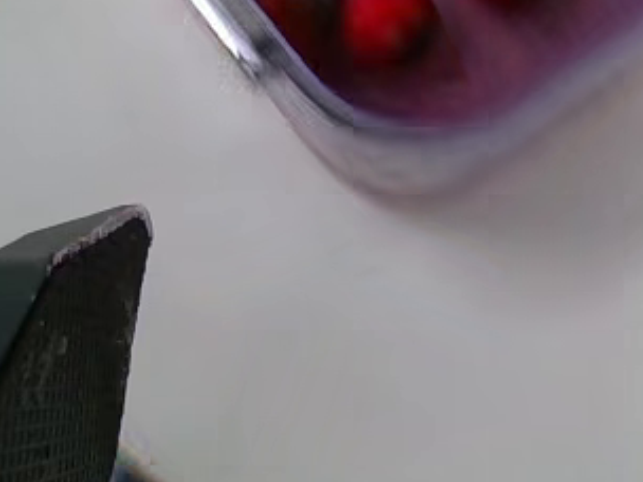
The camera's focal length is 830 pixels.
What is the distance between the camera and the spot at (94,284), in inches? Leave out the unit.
3.2
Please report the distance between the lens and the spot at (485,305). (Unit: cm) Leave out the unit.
25.9
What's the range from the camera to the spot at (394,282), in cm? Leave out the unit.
26.3
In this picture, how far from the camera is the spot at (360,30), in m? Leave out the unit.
0.242
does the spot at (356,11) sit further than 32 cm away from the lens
No
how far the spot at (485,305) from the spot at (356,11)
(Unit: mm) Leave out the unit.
98
